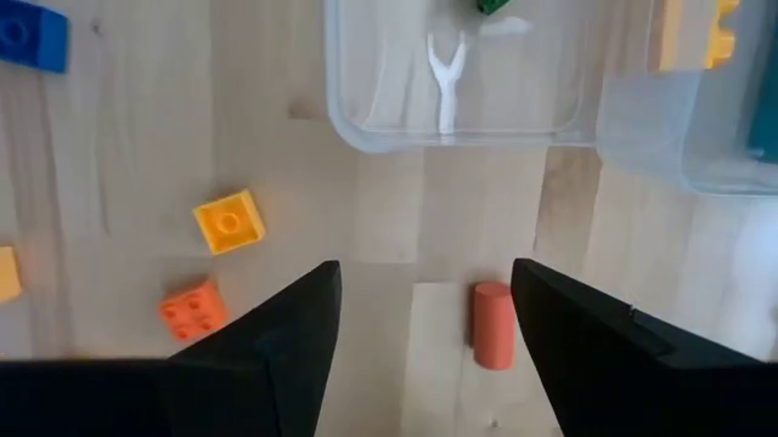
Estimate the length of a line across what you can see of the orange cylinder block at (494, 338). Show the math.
Actual size ≈ 6.5 cm
Endpoints: (494, 283), (494, 369)
Size in pixels = 369 - 283 = 86 px
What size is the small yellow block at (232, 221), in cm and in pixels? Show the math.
Actual size ≈ 3.4 cm
Endpoints: (203, 232), (257, 213)
Size in pixels = √((257 - 203)² + (232 - 213)²) = 57 px
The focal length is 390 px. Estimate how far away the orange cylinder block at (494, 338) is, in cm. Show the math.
Distance from the camera = focal length × actual size / size in pixels = 390 × 6.5 / 86 = 29.5 cm
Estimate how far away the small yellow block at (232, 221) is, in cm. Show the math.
Distance from the camera = focal length × actual size / size in pixels = 390 × 3.4 / 57 = 23.3 cm
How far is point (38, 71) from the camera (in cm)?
22.9
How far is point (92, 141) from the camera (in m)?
0.242
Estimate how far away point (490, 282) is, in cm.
30.7
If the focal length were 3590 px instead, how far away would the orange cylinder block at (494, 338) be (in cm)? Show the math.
Distance from the camera = focal length × actual size / size in pixels = 3590 × 6.5 / 86 = 271.3 cm
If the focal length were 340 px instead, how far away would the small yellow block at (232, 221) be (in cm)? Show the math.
Distance from the camera = focal length × actual size / size in pixels = 340 × 3.4 / 57 = 20.3 cm
